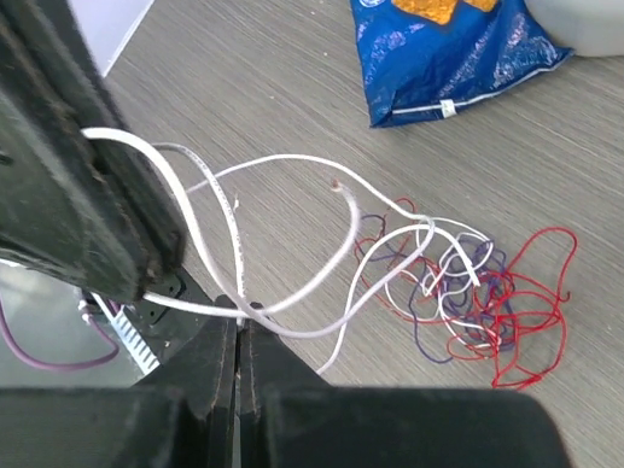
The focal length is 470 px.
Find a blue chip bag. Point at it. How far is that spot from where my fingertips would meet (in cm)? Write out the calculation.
Where the fingertips would meet: at (239, 310), depth ≈ 14.9 cm
Blue chip bag: at (448, 36), depth ≈ 40.9 cm
Ahead = object depth − fingertip depth = 40.9 − 14.9 = 26.0 cm
Right of the fingertips ≈ 17.7 cm
Down from the fingertips ≈ -20.7 cm
Distance = √(ahead² + right² + down²) = √(26.0² + 17.7² + (-20.7)²) = 37.7 cm
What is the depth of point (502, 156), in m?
0.40
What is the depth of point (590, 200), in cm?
36.7
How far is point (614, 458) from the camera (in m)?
0.34
